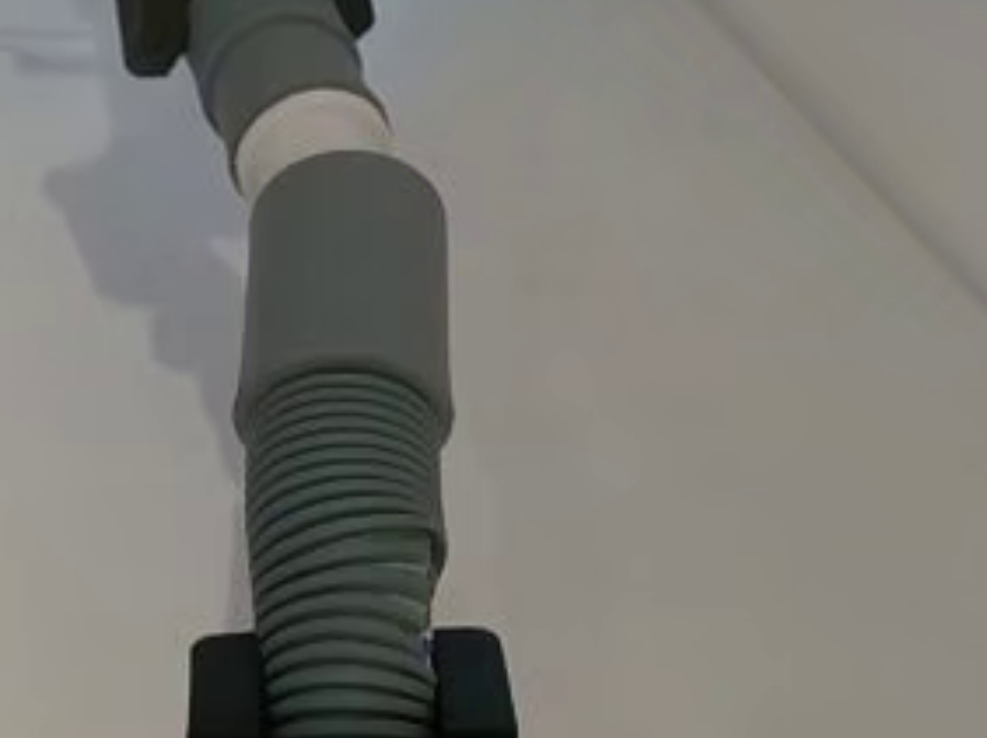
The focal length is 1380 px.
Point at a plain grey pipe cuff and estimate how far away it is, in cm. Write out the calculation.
Position in the image: (344, 236)
Opposite edges: (250, 288), (446, 295)
Apparent size = sqrt((446 - 250)^2 + (295 - 288)^2) = 196 px
Real size: about 2.8 cm
Depth = focal length * real size / apparent size = 1380 * 2.8 / 196 = 19.7 cm
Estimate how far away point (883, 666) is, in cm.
38.3
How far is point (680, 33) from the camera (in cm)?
67.8
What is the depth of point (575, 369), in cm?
45.6
